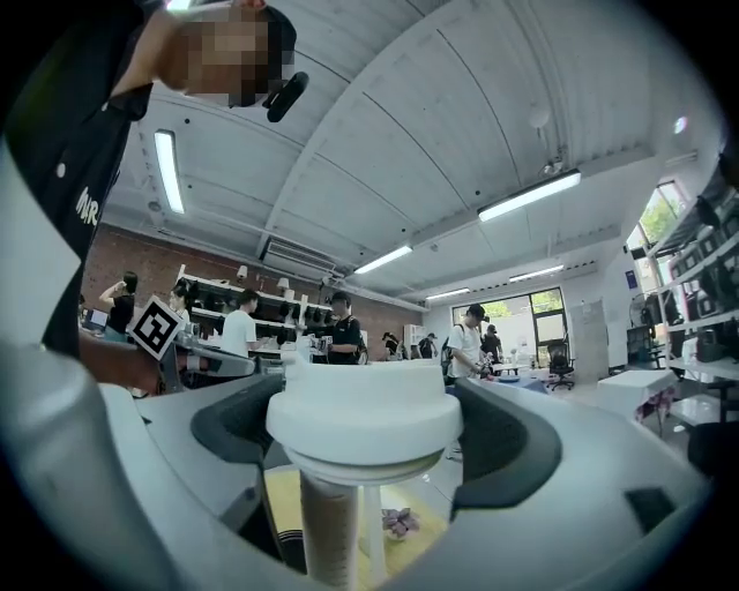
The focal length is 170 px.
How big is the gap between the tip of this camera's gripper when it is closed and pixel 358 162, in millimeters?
2035

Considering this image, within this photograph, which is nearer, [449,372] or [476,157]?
[476,157]

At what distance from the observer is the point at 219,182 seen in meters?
1.62

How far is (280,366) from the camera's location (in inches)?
95.26

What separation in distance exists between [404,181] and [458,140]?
0.73m

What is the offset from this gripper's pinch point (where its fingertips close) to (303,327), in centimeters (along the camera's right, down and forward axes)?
(-111.1, 54.3, 284.2)

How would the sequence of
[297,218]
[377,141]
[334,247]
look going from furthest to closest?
[334,247] → [297,218] → [377,141]

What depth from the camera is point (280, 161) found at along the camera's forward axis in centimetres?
150.0

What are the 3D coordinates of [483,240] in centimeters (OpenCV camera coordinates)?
(201.8, -91.5, 265.8)

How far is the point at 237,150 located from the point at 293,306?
2430mm

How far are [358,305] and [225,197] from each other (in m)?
3.66

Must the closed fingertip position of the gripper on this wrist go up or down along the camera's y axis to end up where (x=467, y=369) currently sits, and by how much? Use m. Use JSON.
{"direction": "down", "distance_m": 0.800}

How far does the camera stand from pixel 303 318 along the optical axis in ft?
9.83

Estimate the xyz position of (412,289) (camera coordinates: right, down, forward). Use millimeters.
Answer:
(1258, -113, 4720)

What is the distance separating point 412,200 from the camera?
203.8 centimetres

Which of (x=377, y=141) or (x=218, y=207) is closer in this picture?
(x=377, y=141)

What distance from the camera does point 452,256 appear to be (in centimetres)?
326.3

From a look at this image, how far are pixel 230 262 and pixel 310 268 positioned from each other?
159.7cm

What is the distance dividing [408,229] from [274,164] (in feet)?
6.62

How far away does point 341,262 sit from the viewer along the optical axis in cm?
368.2

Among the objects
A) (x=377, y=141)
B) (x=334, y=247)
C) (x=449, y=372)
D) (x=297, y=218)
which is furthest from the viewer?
(x=334, y=247)

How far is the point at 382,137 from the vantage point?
4.273ft

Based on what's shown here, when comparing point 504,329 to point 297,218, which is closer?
point 297,218

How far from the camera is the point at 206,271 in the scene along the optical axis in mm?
2561

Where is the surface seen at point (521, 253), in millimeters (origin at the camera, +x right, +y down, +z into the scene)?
(3111, -806, 2824)

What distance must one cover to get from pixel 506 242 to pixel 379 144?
2.74 meters

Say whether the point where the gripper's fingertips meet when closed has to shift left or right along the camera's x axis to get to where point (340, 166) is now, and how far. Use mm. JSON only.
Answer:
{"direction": "left", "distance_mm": 279}
